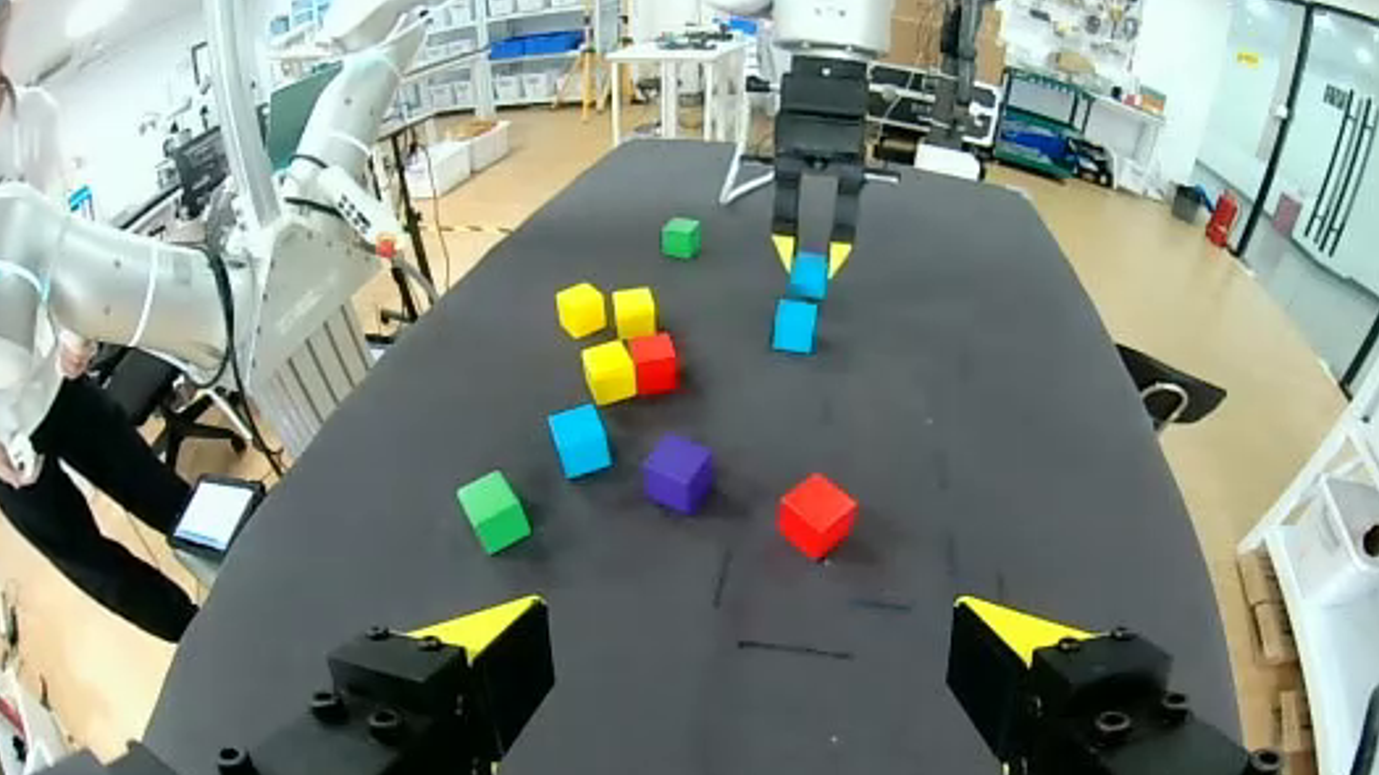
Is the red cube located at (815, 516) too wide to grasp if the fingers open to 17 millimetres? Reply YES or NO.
YES
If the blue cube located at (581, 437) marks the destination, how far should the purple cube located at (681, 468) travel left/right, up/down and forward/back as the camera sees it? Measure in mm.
Left: 63 millimetres, up: 16 millimetres, forward: 13 millimetres
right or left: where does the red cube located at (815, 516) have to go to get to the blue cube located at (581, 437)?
Left
